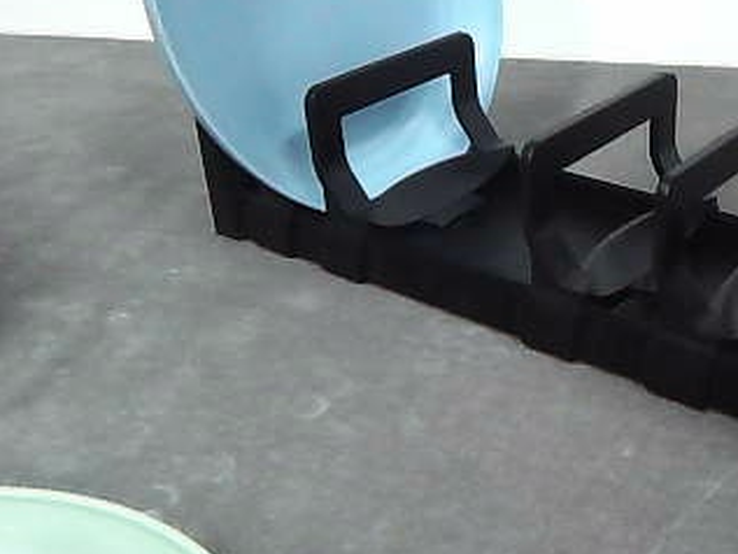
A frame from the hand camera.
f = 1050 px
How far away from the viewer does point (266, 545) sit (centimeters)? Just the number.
31.2

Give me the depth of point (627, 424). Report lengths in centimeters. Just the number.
35.1

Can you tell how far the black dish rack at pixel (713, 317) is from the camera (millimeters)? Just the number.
355

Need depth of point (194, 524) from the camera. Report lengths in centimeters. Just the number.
32.4

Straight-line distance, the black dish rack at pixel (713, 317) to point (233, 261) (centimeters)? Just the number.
22.1

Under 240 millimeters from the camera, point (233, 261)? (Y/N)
N

